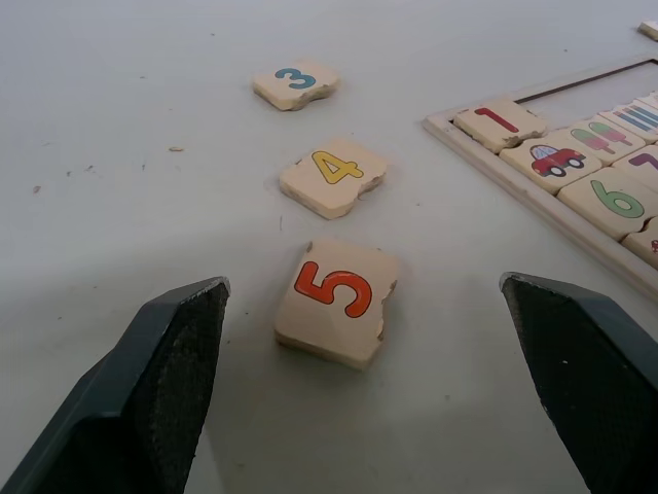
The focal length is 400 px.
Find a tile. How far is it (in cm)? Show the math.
Pixel: (330, 316)
Opposite edges: (291, 284), (383, 314)
Size in pixels = √((383 − 291)² + (314 − 284)²) = 97 px
Actual size ≈ 2.6 cm
Distance = focal length × actual size ÷ size in pixels = 400 × 2.6 ÷ 97 = 10.7 cm
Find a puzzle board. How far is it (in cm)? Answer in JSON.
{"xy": [536, 98], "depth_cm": 21.2}
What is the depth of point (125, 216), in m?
0.129
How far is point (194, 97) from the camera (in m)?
0.182
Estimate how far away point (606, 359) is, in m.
0.065
